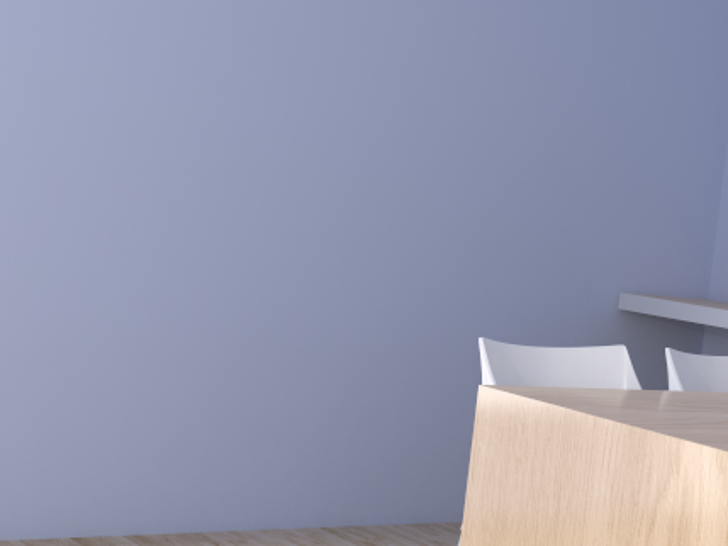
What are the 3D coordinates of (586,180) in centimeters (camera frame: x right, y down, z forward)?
(80, -33, 536)

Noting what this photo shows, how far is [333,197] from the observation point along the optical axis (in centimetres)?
483

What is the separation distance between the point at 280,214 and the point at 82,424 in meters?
0.87

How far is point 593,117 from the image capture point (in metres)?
5.35

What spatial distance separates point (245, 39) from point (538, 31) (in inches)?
44.2

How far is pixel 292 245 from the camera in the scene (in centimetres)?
476

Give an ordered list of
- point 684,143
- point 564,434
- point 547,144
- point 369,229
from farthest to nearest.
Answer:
1. point 684,143
2. point 547,144
3. point 369,229
4. point 564,434

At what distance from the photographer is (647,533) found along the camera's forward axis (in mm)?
2615

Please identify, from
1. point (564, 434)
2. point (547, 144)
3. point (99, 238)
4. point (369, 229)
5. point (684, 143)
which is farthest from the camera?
point (684, 143)

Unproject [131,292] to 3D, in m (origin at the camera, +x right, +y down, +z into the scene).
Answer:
(-0.67, 0.06, 4.51)

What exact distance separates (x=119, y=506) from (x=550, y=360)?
1.61 meters

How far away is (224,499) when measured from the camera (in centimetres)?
473

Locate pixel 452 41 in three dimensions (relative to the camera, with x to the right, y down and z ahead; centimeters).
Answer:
(29, -77, 500)

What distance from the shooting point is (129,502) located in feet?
15.0

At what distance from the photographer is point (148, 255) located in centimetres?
452

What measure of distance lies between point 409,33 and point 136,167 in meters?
1.03

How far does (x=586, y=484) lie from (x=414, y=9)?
2.50 meters

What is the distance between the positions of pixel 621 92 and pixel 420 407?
54.3 inches

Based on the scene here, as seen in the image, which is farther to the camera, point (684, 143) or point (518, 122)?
point (684, 143)

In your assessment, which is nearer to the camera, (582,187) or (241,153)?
(241,153)

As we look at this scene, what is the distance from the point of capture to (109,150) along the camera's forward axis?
442 cm

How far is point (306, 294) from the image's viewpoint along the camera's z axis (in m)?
4.81

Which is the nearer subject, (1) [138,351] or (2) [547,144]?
(1) [138,351]
